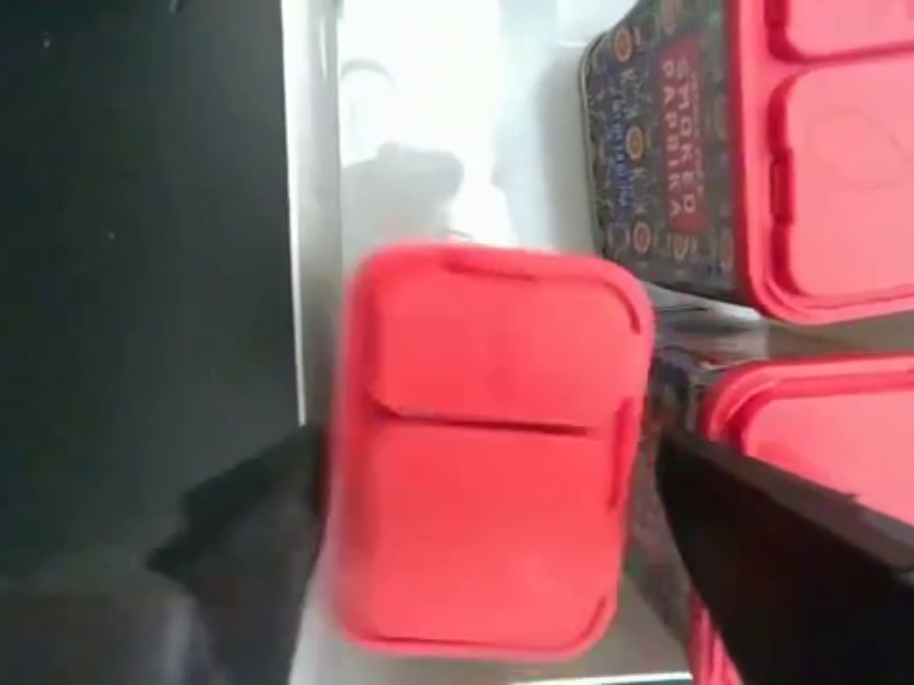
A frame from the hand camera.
fingertip-to-red box at pixel 480,448 displacement (cm) = 0.3 to the left, 0.8 up, 1.2 back
